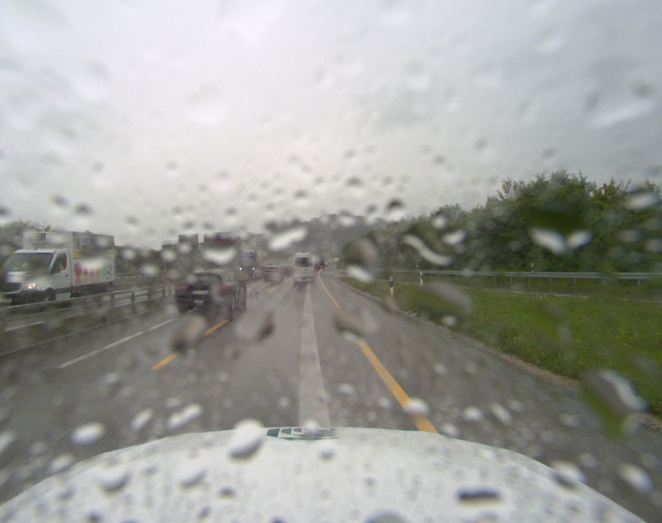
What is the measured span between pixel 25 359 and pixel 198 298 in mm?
5414

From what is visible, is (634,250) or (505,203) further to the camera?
(505,203)

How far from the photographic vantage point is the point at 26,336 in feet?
25.9

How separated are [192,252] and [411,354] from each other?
7645mm

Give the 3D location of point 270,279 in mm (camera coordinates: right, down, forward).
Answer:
(-6012, 1661, 41819)

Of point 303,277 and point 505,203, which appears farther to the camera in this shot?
point 505,203

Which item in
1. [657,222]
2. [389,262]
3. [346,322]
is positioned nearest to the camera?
[346,322]

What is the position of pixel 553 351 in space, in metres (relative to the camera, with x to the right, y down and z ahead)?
(3.30, 1.34, 6.84)

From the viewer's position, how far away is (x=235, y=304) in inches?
504

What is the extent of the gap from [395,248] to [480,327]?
57385 mm

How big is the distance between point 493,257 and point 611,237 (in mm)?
13484

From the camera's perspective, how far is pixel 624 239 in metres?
27.4

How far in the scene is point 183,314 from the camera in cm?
1244

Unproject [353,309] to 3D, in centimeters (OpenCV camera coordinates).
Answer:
(68, 157, 1460)

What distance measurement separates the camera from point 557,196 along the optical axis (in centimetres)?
3264

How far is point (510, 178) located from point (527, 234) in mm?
11075

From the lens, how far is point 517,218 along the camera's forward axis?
123 feet

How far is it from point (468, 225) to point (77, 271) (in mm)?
39296

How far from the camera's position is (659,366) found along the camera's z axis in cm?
679

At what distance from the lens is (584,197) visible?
3089cm

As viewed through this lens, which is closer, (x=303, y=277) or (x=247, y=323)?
(x=247, y=323)

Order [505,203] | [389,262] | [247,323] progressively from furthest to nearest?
[389,262]
[505,203]
[247,323]

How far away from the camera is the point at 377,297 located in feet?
65.3
